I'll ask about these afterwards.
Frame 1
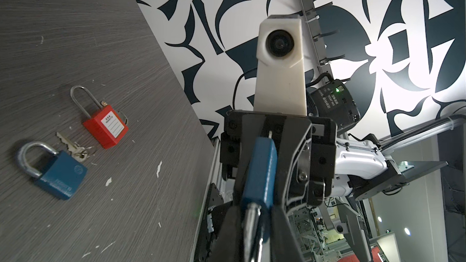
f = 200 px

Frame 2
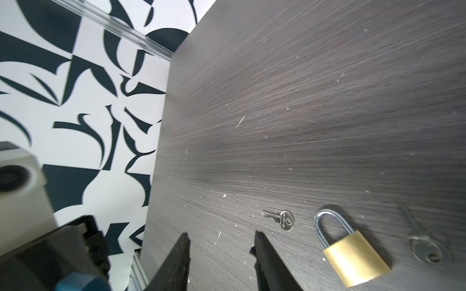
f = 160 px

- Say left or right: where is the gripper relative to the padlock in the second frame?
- left
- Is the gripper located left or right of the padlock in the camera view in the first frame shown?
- right
